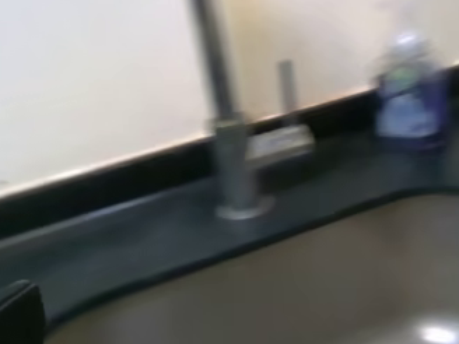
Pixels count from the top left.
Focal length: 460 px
(1) Lateral shift needed to align the end effector with the tap at (219, 111)?
Solution: Estimate: 4.7 cm to the left.
(2) How far ahead, along the approach direction, is the tap at (219, 111) from the gripper fingers?
Solution: Approximately 30.5 cm.
(3) Should the TCP slide left or right to align with the soap bottle at (407, 90)?
Solution: The answer is right.
(4) Find the depth of the soap bottle at (407, 90).
Solution: 48.1 cm.
